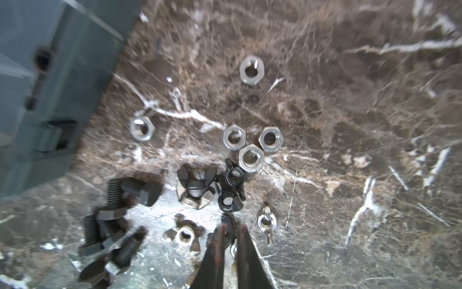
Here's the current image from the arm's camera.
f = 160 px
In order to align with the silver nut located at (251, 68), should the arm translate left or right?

Right.

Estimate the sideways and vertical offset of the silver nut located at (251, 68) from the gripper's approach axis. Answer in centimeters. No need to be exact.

2 cm right, 8 cm up.

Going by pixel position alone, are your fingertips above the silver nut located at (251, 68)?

No.

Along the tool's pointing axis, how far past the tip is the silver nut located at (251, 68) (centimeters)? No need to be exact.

Approximately 10 cm.

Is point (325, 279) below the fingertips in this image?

Yes.

